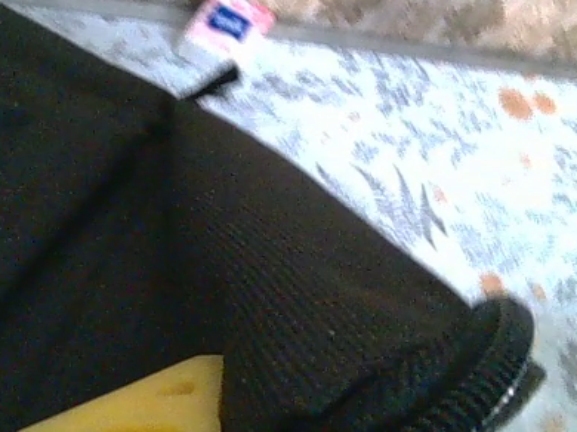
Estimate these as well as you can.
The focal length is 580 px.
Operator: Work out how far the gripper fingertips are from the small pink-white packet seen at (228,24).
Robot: 39.9 cm, roughly.
